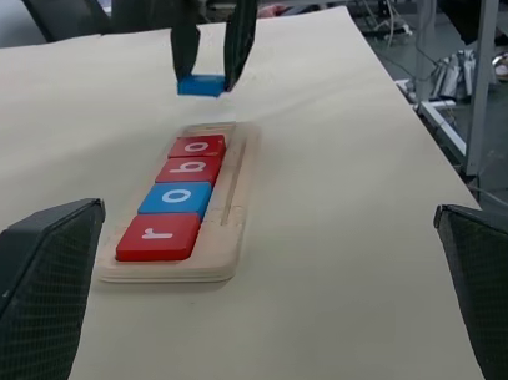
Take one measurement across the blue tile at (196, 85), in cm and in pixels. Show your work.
Actual size ≈ 3.7 cm
Edges: (177, 85), (224, 85)
Apparent size = 224 - 177 = 47 px
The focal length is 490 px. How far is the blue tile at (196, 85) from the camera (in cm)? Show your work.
Depth = focal length × actual size / apparent size = 490 × 3.7 / 47 = 38.6 cm
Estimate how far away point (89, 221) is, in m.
0.095
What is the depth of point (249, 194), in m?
0.282
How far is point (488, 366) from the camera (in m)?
0.082
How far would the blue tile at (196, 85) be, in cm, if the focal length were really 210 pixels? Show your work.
Depth = focal length × actual size / apparent size = 210 × 3.7 / 47 = 16.5 cm
